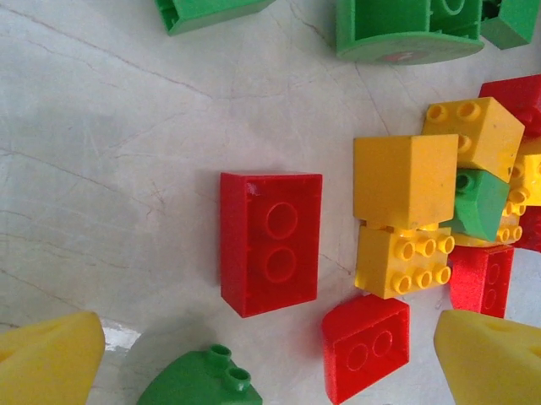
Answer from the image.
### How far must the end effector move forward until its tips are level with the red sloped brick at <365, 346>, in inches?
1.4 inches more.

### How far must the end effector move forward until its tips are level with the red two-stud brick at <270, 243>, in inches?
1.2 inches more.

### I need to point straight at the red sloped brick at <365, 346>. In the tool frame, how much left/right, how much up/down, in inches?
It's 1.7 inches right and 1.9 inches down in the gripper's frame.

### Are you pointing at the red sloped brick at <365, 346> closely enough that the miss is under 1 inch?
no

